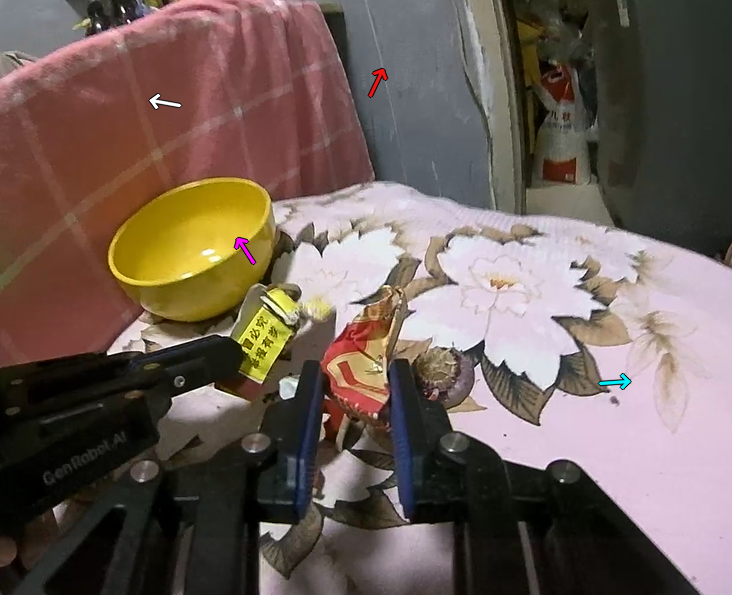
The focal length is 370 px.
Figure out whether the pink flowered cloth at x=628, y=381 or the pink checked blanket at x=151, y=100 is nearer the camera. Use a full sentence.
Depth-wise, of the pink checked blanket at x=151, y=100 and the pink flowered cloth at x=628, y=381, the nearer is the pink flowered cloth.
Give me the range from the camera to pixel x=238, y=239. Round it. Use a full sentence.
The z-distance from the camera to pixel x=238, y=239 is 32 cm.
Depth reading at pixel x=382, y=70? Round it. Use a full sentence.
The depth of pixel x=382, y=70 is 53 cm.
